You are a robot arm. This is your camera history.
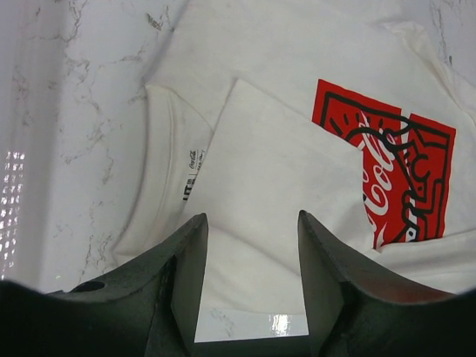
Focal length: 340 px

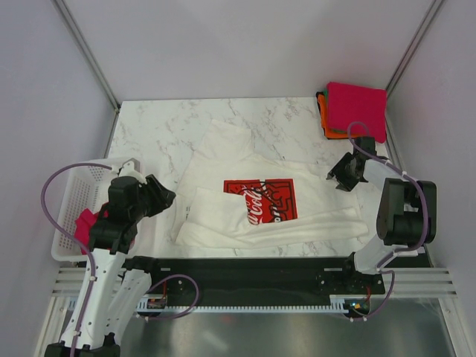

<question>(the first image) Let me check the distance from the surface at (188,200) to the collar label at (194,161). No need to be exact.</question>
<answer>approx 0.04 m</answer>
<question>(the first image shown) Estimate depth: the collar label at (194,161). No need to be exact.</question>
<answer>It's roughly 0.32 m from the lens.</answer>
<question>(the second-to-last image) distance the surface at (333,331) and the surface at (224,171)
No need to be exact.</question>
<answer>roughly 0.26 m</answer>
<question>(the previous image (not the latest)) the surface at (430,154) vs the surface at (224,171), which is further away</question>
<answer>I'd go with the surface at (430,154).</answer>
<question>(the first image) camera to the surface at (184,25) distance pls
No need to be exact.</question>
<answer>It's 0.31 m away.</answer>
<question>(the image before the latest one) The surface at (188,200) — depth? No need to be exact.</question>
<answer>About 0.32 m.</answer>
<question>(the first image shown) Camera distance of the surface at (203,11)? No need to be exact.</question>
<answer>Depth: 0.32 m.</answer>
